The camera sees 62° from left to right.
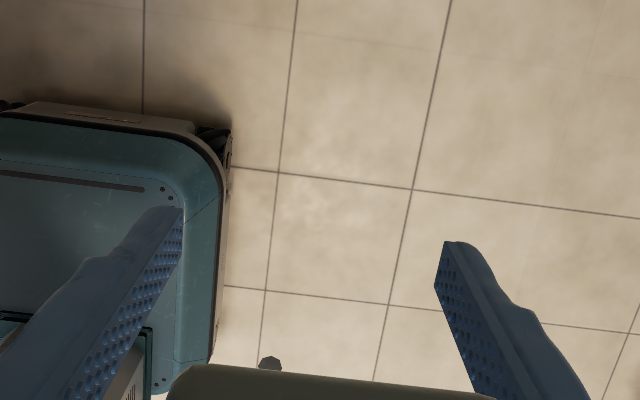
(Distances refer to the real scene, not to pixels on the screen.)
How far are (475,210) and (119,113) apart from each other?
786 millimetres

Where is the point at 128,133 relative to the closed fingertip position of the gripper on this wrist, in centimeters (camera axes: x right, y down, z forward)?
(-33.7, -13.3, 77.4)

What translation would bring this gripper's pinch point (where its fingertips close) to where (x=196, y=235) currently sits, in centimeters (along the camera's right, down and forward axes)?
(-22.2, 4.9, 79.7)

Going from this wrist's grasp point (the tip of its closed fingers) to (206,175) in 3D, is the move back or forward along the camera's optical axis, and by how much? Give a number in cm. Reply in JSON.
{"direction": "forward", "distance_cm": 78.7}

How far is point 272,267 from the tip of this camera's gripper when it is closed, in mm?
1099

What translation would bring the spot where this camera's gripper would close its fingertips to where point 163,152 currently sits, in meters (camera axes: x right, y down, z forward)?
(-0.271, -0.098, 0.759)

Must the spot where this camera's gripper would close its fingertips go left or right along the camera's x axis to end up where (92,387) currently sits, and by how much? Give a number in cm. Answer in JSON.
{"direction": "left", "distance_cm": 4.0}

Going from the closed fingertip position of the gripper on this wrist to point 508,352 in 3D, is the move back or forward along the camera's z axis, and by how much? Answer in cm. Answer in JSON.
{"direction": "back", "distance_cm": 5.5}

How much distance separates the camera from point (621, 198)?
3.894 ft

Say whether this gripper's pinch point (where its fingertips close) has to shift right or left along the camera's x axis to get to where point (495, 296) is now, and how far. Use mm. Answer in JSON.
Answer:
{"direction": "right", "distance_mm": 47}

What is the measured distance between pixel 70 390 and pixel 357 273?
1.184 metres

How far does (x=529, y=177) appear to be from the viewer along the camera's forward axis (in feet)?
3.840

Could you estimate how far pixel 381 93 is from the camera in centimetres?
110.7

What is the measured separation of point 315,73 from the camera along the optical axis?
1093 millimetres

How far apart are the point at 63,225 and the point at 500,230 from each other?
0.909m

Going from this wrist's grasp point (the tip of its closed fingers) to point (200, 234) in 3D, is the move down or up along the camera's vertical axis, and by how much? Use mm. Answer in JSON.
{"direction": "down", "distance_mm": 48}

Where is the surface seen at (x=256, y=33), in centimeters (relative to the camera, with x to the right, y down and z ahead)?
(-12.7, -33.4, 106.6)

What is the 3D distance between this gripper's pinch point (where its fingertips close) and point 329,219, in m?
1.041

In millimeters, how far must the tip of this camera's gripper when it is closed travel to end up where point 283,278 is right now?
1111

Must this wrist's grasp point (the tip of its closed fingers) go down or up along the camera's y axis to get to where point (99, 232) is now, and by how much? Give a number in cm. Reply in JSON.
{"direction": "down", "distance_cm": 4.2}
